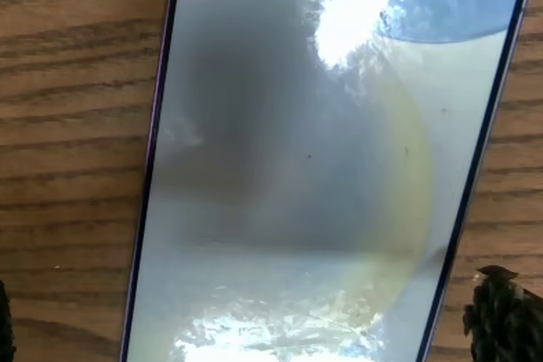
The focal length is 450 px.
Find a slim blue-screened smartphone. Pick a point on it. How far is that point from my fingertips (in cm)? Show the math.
Where the fingertips would meet: pixel (223, 304), depth ≈ 9.5 cm
Slim blue-screened smartphone: pixel (322, 145), depth ≈ 10.3 cm
Forward = object depth − fingertip depth = 10.3 − 9.5 = 0.8 cm
Right of the fingertips ≈ 2.2 cm
Down from the fingertips ≈ -3.4 cm
Distance = √(forward² + right² + down²) = √(0.8² + 2.2² + (-3.4)²) = 4.1 cm
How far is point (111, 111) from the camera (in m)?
0.112
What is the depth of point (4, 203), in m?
0.118
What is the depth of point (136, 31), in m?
0.108
